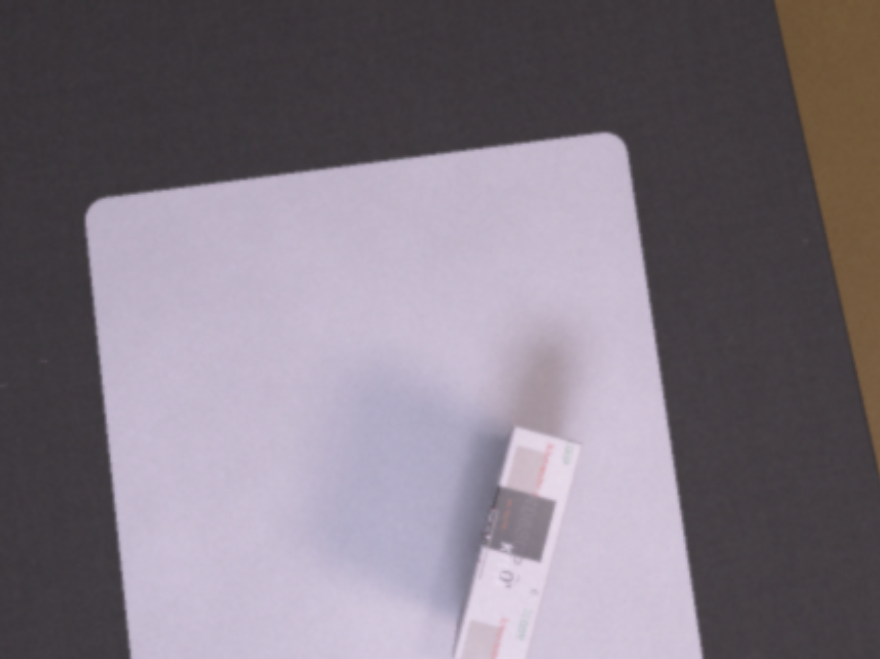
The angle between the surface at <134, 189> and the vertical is 86 degrees.
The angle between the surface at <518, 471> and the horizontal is 0 degrees.
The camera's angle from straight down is 8 degrees.
